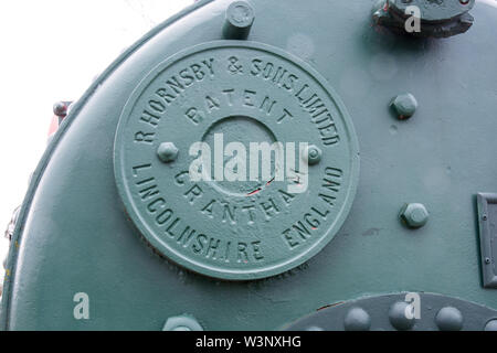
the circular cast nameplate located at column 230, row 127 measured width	29.8 cm
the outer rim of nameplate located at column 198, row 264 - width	30.2 cm
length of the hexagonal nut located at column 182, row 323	4.6 cm
